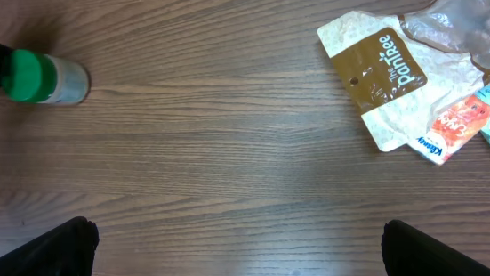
Query: Grasp planning: width of the jar seen at (44, 79)?
a) 6.5 centimetres
b) 19.2 centimetres
c) 11.2 centimetres
Result: a
Query: Give the depth of the packet seen at (416, 59) relative to the camera.
a) 26.7 centimetres
b) 45.3 centimetres
c) 15.7 centimetres
Result: a
Query: What's the spatial distance between the packet seen at (416, 59) and the jar seen at (44, 79)?
a) 95.9 centimetres
b) 43.9 centimetres
Result: b
